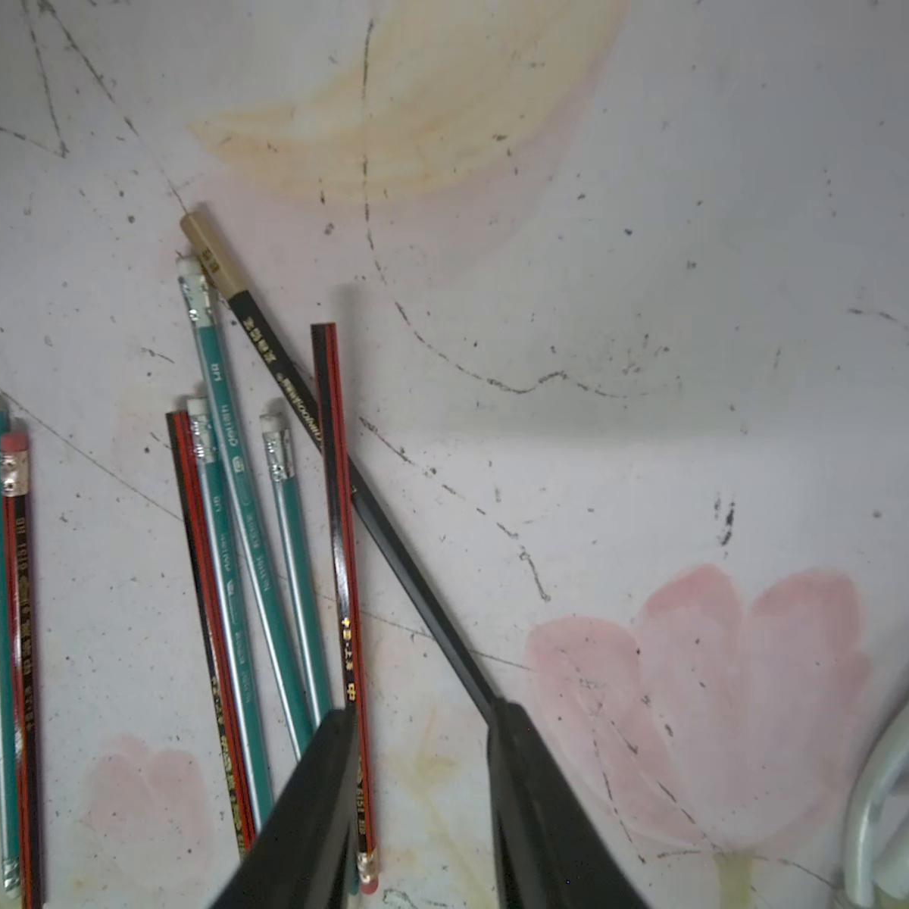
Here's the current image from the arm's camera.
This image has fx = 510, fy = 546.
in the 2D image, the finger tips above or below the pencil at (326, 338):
below
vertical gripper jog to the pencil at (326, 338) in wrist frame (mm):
49 up
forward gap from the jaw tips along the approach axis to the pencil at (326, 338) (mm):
75
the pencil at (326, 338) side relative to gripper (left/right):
left
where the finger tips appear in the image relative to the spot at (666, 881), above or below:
above
